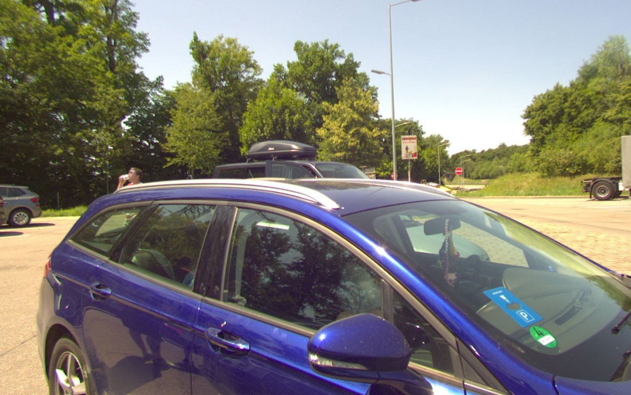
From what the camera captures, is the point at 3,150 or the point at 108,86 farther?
the point at 108,86

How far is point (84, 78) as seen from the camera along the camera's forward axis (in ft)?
103

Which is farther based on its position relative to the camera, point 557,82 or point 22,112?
point 557,82

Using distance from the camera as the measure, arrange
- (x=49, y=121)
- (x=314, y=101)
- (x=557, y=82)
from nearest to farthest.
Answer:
(x=49, y=121) < (x=557, y=82) < (x=314, y=101)

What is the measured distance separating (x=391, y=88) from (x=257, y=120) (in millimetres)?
12501

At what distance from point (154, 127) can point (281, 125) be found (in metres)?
11.2

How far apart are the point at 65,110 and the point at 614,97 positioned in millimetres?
43043

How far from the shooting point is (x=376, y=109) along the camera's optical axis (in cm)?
2391

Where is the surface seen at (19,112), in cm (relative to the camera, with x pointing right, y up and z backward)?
(-1941, 544, -2910)

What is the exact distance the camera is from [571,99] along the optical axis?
43777 mm

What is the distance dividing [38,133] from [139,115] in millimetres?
12030

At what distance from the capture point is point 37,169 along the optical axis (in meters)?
27.8

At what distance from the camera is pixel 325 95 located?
7070cm

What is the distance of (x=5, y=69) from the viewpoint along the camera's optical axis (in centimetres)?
2577

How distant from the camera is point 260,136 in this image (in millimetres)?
34084

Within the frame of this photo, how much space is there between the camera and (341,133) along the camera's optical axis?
2362 centimetres

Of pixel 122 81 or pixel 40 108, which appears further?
pixel 122 81

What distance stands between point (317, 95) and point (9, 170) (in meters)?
51.9

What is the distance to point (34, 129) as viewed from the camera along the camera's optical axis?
90.0 feet

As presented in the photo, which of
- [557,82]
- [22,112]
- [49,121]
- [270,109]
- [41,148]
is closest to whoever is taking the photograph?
[41,148]

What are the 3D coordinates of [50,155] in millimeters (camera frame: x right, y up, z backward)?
(-14621, 2251, -24582)

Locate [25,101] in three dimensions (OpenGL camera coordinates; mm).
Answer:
(-16664, 5380, -25506)

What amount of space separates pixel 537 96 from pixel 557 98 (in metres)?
4.54
